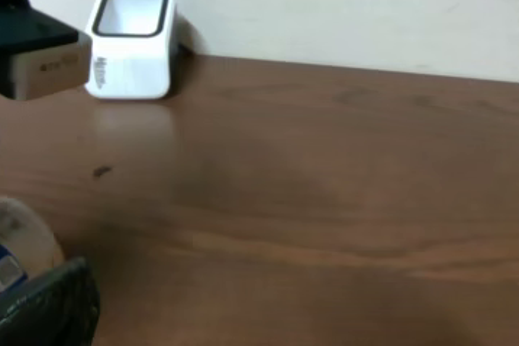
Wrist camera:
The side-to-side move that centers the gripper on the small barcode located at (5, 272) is 6.3 inches to the left.
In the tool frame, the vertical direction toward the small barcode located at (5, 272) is down.
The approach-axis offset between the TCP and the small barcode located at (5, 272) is 4.3 inches.
